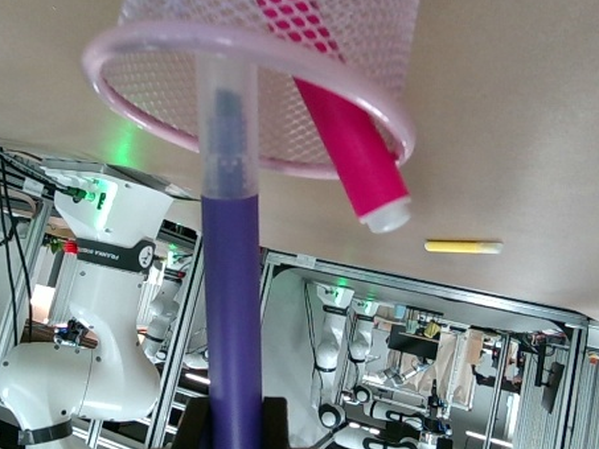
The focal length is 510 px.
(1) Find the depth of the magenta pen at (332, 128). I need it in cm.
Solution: 13.5 centimetres.
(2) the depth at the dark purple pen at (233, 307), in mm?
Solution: 133 millimetres.
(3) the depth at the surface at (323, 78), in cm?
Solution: 10.4 centimetres.
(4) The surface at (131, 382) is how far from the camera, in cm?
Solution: 79.9 centimetres.
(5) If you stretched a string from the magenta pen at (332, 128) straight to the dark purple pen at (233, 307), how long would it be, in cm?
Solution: 5.3 centimetres.
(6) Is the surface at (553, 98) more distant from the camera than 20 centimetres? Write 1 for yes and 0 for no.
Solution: 1
